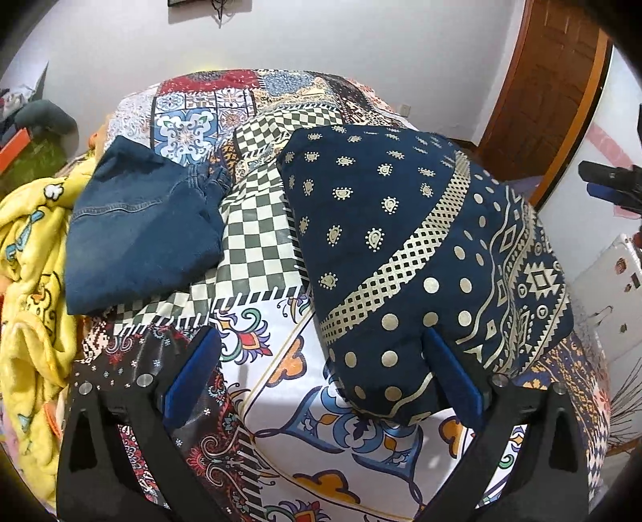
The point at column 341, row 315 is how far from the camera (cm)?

12.5

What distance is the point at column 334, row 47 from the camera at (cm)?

96.4

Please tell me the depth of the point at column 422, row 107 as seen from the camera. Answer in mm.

1430

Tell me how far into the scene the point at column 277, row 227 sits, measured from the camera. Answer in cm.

22.6

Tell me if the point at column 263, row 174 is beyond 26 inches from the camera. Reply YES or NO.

NO

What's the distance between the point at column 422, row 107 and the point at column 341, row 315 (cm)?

186.4

